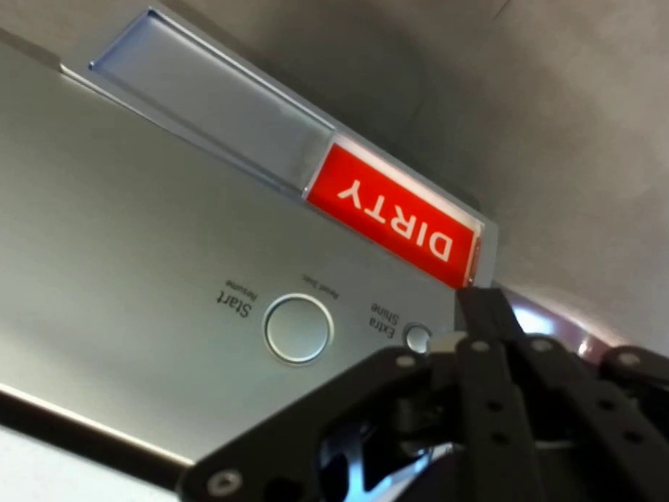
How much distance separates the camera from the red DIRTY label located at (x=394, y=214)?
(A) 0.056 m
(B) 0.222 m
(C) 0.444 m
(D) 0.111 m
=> B
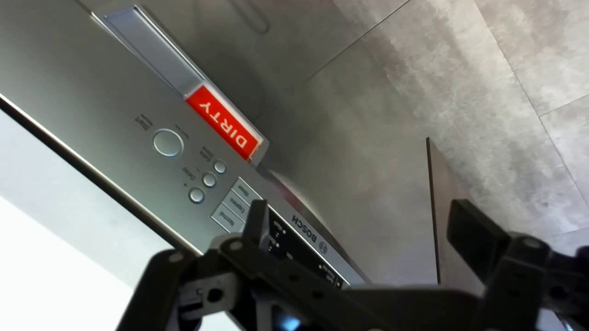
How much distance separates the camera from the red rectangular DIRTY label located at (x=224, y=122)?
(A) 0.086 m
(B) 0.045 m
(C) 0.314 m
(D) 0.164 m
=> C
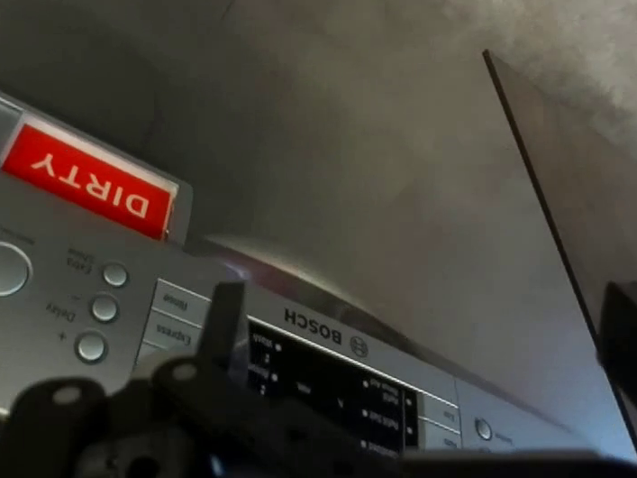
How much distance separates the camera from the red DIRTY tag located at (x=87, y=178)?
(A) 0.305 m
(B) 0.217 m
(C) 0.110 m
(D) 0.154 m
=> A
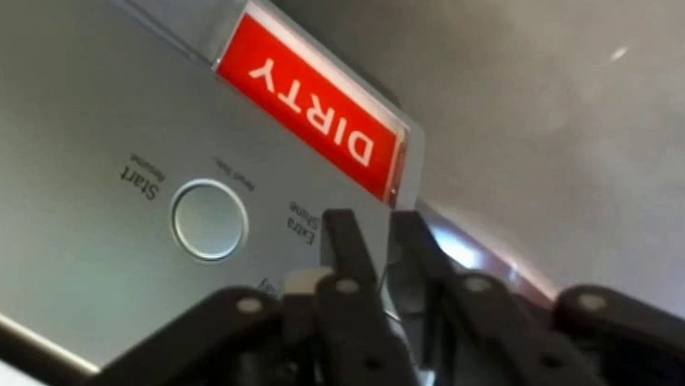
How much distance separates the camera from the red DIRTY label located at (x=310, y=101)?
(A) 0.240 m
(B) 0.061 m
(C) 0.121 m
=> A
